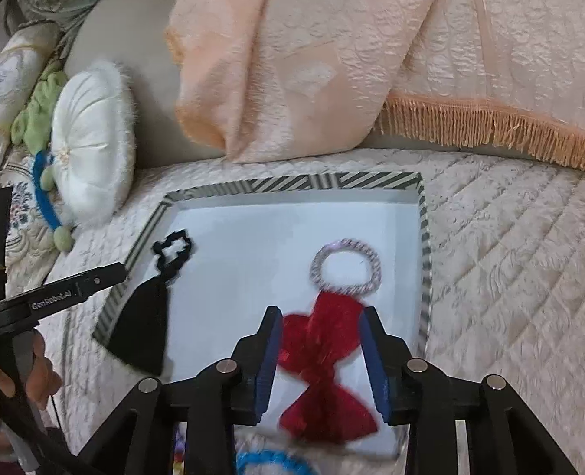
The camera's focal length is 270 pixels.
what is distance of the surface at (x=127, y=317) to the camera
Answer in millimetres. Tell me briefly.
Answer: About 235 millimetres.
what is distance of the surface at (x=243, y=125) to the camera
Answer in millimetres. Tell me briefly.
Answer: About 381 millimetres.
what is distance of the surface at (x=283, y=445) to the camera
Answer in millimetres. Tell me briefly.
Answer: About 152 millimetres.
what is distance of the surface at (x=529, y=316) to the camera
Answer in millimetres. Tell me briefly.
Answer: About 142 millimetres.
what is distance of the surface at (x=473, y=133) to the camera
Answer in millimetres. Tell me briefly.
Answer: About 239 millimetres.
